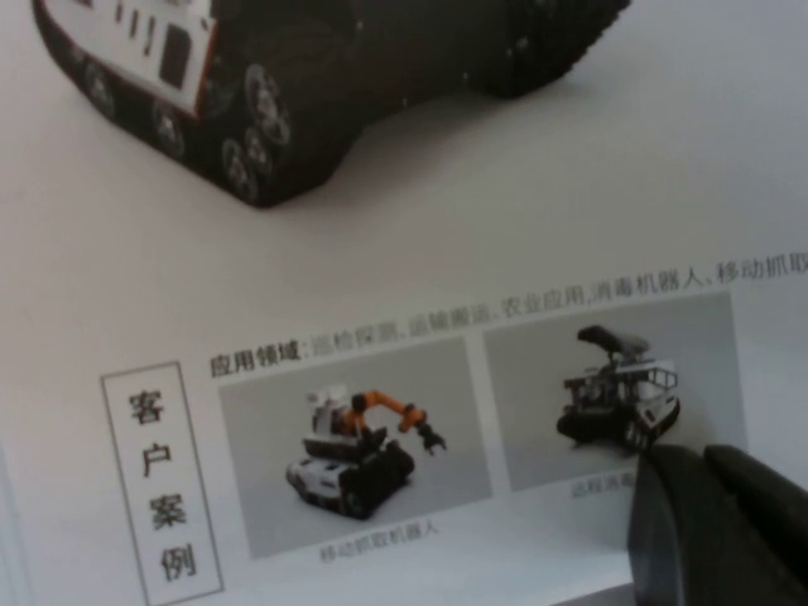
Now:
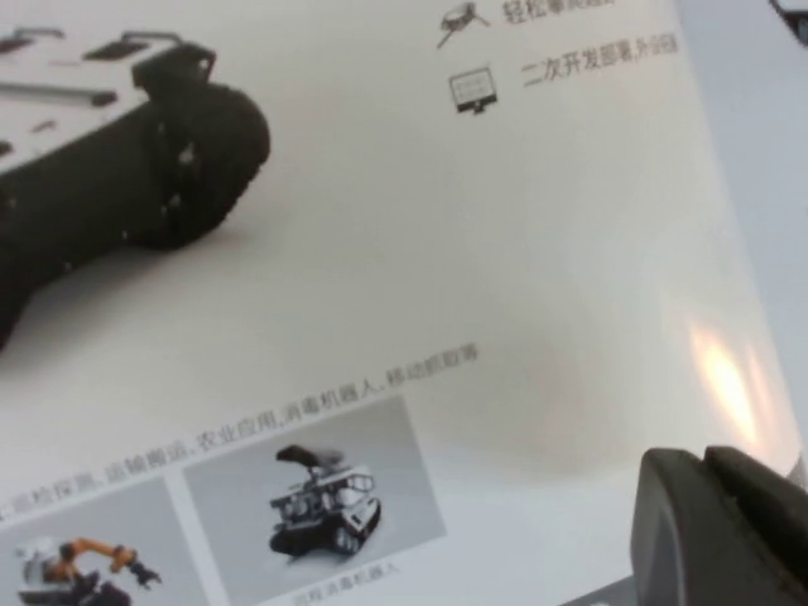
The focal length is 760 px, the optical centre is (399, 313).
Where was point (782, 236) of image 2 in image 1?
out of view
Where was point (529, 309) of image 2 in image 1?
out of view
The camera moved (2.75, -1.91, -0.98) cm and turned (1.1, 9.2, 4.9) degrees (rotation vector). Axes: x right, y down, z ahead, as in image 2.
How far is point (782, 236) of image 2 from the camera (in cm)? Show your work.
In image 1: out of view, so can't triangulate
Depth by eye ~ 17.9 cm
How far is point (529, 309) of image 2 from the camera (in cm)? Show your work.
In image 1: out of view, so can't triangulate
Depth by eye ~ 14.0 cm
